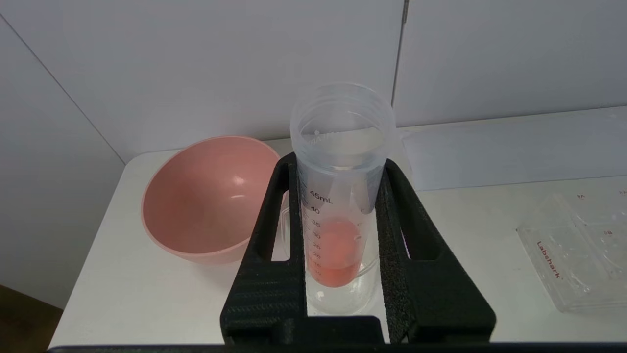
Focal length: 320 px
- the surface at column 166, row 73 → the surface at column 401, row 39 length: 0.275 m
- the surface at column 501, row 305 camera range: 0.297 m
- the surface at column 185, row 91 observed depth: 0.390 m
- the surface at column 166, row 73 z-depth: 0.368 m
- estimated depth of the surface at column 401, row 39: 0.358 m
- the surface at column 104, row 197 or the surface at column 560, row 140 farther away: the surface at column 104, row 197
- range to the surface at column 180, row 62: 0.359 m
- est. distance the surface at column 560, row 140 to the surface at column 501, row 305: 0.249 m
